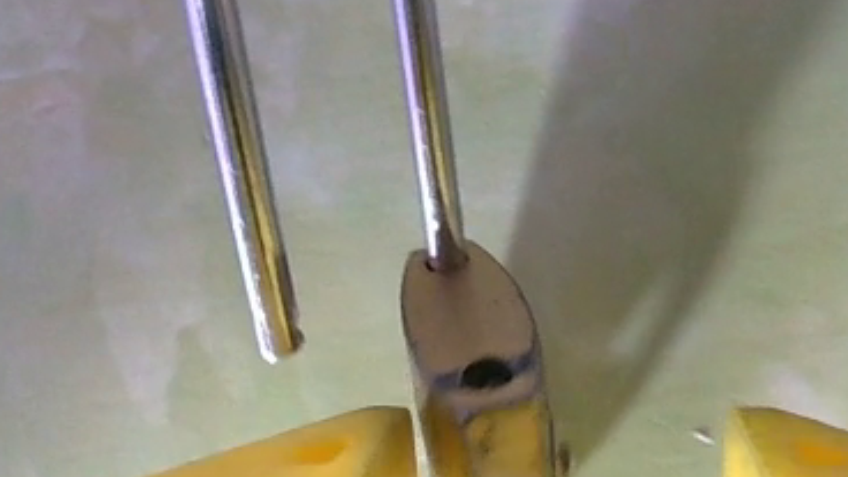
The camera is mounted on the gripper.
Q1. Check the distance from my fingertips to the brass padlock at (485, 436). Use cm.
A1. 1.2 cm

